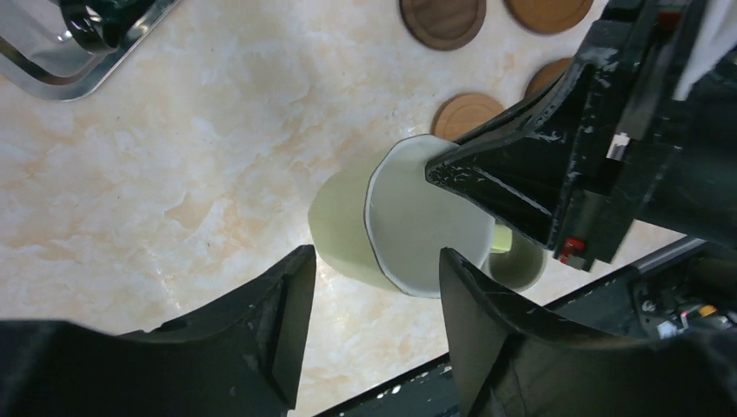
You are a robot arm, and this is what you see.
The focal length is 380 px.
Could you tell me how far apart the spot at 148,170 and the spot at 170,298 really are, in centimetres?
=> 11.8 cm.
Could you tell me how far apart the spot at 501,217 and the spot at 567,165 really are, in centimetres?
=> 4.8 cm.
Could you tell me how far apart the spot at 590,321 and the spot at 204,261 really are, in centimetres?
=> 44.4 cm.
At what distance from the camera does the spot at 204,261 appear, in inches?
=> 13.7 in.
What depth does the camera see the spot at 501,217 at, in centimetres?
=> 19.4 cm.
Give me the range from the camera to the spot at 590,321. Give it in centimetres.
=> 45.5 cm.
